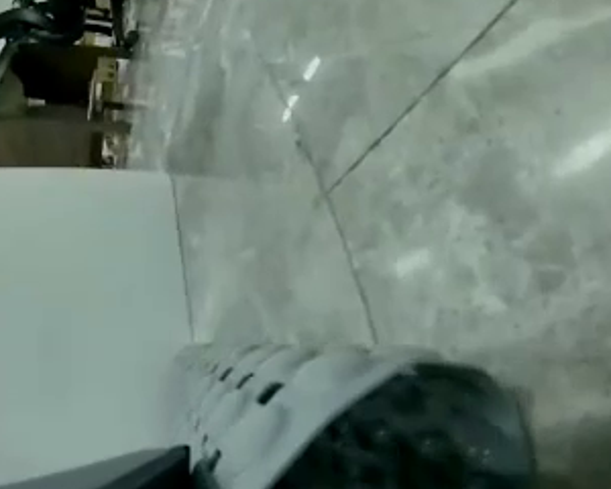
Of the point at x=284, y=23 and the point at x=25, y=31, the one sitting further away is the point at x=25, y=31.
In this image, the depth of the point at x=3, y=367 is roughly 25.4 cm.
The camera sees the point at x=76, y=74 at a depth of 149.2 cm.
